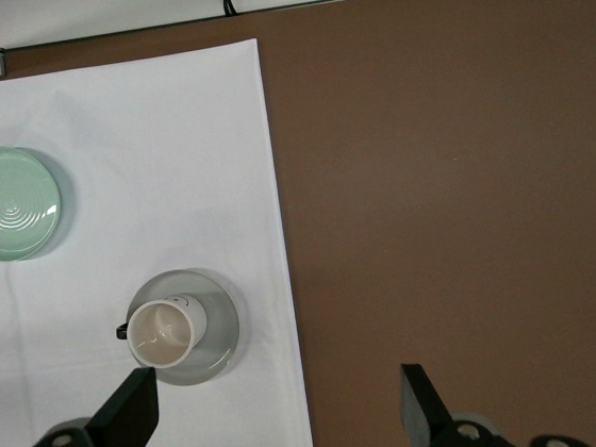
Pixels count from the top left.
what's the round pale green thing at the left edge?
a glossy green plate
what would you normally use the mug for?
It's for drinking hot drinks like coffee or tea.
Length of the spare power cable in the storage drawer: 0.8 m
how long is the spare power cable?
0.8 m
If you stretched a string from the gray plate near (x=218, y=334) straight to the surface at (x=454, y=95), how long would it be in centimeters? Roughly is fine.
53 cm
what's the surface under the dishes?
white cloth on a brown tabletop
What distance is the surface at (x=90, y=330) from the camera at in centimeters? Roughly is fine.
68 cm
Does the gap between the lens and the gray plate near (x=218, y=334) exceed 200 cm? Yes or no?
no
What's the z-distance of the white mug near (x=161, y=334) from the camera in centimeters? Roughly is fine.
67 cm
